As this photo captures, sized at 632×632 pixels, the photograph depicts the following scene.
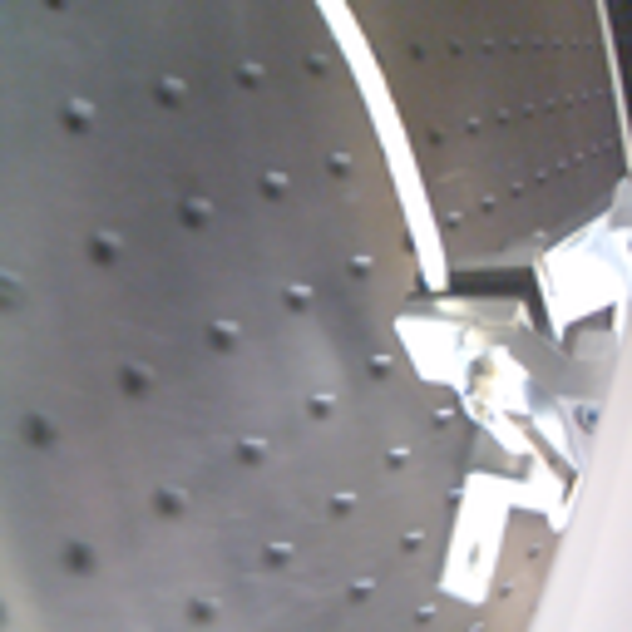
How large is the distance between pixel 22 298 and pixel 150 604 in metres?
0.064

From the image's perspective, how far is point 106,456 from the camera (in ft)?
0.376

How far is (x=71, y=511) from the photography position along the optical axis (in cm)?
10.9

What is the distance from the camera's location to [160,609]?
0.121m

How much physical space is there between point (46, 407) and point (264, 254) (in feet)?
0.214

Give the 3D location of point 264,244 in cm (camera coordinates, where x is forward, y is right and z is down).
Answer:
(14.2, -1.3, -1.5)

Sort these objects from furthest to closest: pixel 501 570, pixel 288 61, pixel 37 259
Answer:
pixel 501 570
pixel 288 61
pixel 37 259

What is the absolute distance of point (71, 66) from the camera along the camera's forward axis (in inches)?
4.37

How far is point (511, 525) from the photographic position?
0.695 feet

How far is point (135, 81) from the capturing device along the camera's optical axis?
0.121 meters

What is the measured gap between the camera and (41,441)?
10.6 cm

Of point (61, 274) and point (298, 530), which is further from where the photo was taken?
point (298, 530)

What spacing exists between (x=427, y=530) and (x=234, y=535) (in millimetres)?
78

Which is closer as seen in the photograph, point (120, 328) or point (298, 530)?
point (120, 328)

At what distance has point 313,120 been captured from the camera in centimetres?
15.3

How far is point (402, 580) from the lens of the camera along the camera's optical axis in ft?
0.561

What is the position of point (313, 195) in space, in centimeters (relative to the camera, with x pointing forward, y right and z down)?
(15.2, 0.1, -2.7)

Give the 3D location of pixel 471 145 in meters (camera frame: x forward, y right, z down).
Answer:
(0.200, 0.065, -0.052)

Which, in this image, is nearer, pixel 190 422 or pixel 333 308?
pixel 190 422

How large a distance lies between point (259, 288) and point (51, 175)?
5.9 centimetres

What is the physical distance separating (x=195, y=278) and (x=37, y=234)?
0.041 meters

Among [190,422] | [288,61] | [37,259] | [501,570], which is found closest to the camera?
[37,259]

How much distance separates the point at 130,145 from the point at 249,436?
6.5 centimetres
